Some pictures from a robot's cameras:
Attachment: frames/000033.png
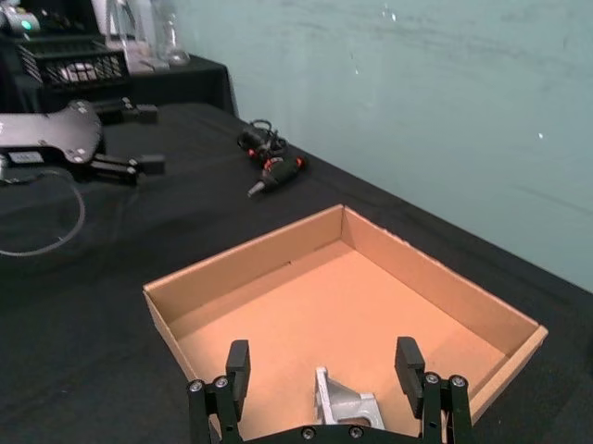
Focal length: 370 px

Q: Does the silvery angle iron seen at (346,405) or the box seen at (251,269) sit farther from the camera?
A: box
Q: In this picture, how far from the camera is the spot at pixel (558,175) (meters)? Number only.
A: 0.557
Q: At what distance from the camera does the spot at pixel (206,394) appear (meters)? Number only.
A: 0.130
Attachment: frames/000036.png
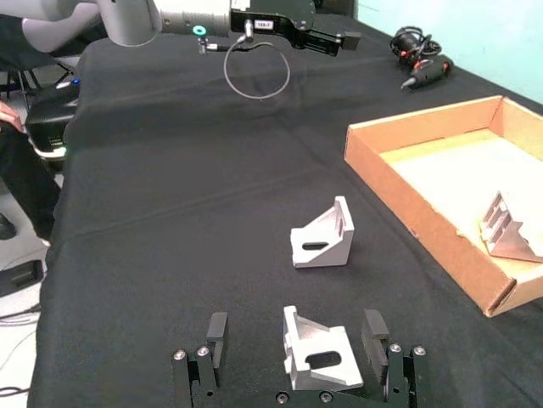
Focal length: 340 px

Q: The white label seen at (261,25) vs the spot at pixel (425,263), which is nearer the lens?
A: spot at pixel (425,263)
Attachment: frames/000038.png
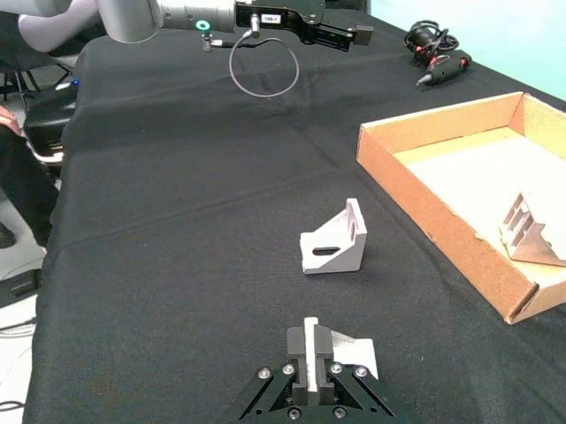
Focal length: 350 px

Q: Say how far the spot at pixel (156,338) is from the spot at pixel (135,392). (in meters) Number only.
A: 0.033
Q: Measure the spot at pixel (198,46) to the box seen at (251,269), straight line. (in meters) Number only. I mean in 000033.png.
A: 1.321
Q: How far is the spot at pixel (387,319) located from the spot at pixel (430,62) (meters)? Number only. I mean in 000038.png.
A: 0.448
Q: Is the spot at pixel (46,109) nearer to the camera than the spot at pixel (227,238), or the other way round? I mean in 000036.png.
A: spot at pixel (227,238)
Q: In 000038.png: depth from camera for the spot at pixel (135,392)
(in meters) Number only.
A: 0.195
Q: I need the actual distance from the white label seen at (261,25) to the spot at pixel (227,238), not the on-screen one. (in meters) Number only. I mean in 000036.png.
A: 0.256
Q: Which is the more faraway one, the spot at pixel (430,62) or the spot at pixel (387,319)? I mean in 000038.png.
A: spot at pixel (430,62)
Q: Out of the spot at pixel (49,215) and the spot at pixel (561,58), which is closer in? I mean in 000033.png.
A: spot at pixel (49,215)
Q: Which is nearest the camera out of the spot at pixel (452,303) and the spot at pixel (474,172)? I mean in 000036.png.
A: spot at pixel (452,303)
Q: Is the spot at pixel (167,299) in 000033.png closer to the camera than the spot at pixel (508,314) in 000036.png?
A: No.
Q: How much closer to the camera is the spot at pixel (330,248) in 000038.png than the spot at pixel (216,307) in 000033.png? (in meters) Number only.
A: 0.040
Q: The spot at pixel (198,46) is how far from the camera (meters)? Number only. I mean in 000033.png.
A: 1.384
